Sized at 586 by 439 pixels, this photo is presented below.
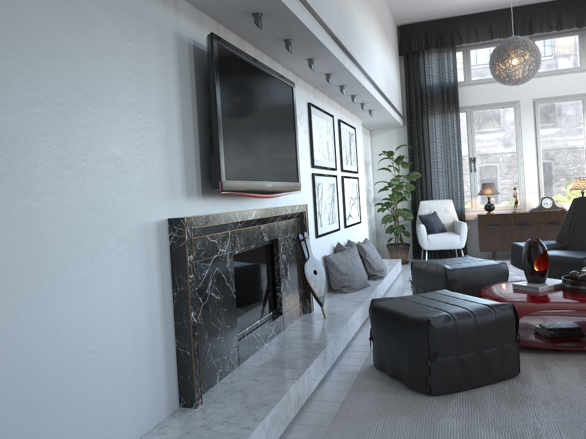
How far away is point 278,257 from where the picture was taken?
315cm

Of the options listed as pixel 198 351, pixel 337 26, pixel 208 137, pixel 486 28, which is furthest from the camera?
pixel 486 28

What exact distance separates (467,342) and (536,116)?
5.22 meters

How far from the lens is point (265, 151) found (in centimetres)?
279

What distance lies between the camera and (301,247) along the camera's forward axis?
11.4 ft

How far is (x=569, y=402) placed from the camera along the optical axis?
221 cm

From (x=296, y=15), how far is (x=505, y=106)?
5.13 metres

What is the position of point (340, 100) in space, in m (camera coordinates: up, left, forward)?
(0.96, -0.46, 4.95)

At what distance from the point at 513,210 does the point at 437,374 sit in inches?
199

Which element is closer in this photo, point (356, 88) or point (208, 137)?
point (208, 137)

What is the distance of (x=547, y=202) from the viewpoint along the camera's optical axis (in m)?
6.32

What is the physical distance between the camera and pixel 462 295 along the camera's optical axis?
282 cm

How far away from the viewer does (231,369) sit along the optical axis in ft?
7.99

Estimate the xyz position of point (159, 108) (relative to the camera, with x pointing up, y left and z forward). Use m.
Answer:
(0.37, 0.53, 2.04)

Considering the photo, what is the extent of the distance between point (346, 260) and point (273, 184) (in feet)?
5.45

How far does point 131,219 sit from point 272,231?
1.31m

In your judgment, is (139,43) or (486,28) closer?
(139,43)

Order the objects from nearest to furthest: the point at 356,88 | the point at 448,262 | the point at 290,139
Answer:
the point at 290,139
the point at 448,262
the point at 356,88

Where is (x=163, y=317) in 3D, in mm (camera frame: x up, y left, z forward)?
(-463, 504, 1981)

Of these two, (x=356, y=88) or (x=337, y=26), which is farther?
(x=356, y=88)

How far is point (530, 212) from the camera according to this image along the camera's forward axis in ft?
20.7

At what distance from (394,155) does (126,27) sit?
5828 millimetres

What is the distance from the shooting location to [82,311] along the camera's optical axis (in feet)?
5.13
